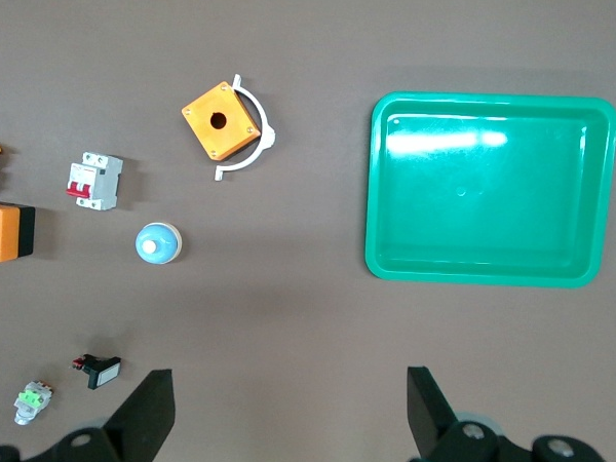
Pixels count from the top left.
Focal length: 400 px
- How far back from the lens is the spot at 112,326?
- 64.3 centimeters.
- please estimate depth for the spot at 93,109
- 60.1 centimeters.
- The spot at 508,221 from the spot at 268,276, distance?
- 36.4 centimeters.
